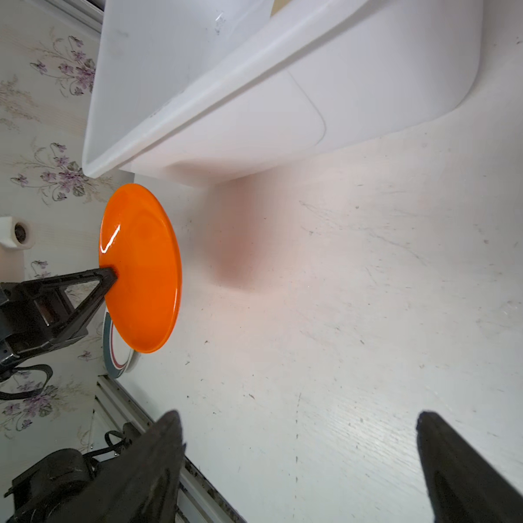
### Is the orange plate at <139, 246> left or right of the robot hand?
Going by the photo, left.

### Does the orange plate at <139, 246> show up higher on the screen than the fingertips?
Yes.

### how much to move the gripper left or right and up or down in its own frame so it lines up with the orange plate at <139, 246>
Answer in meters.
In the end effector's frame, pointing the fingers straight at the orange plate at <139, 246> calls for a shift of 0.168 meters to the left and 0.040 meters down.

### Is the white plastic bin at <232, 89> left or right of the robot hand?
Going by the photo, left.

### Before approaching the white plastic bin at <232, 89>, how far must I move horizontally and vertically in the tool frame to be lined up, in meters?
Move 0.035 meters to the left and 0.094 meters up.

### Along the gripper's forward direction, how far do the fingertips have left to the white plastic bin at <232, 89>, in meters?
Looks like 0.115 meters.

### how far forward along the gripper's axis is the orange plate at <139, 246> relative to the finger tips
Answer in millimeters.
Approx. 222 millimeters.

